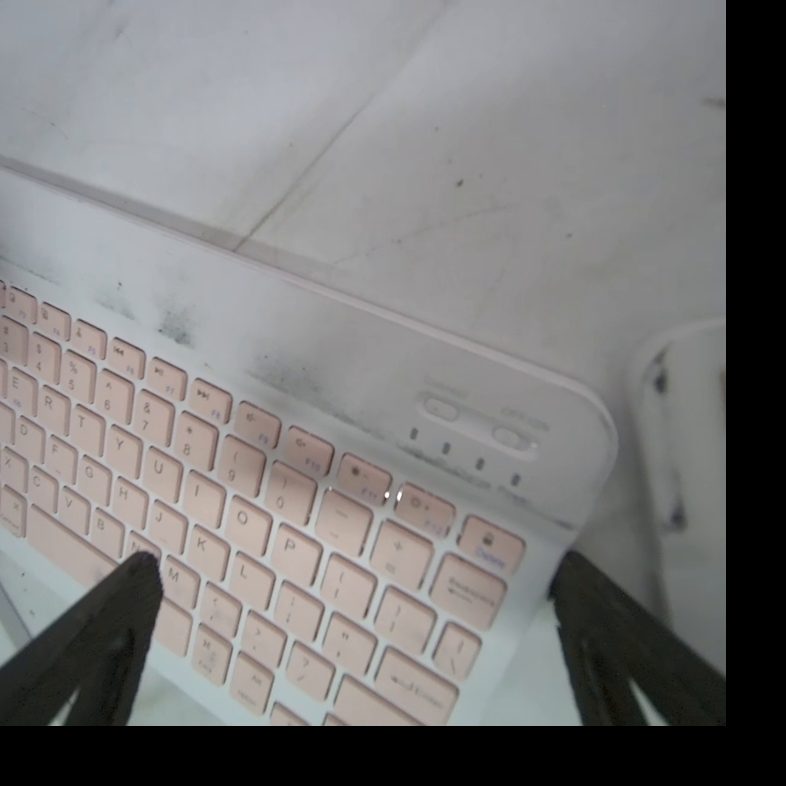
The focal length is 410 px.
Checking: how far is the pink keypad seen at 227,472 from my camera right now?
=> ~12.3 cm
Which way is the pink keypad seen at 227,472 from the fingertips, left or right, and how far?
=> left 3.9 cm
